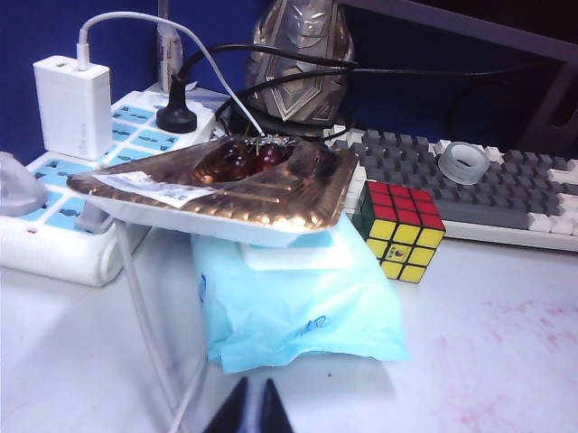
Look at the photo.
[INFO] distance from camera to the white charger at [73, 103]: 30.6 centimeters.
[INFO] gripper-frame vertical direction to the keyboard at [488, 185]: Down.
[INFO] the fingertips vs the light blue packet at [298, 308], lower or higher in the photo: Lower.
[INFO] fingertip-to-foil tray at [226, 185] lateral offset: 3.3 centimeters left.
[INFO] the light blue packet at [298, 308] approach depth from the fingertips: 11.1 centimeters.
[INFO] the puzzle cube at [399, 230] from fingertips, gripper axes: 8.5 centimeters right, then 8.0 centimeters down, then 20.3 centimeters forward.
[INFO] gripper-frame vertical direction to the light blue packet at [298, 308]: Down.
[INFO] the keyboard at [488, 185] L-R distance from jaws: 20.4 centimeters right.
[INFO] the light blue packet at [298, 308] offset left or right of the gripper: 0.9 centimeters right.
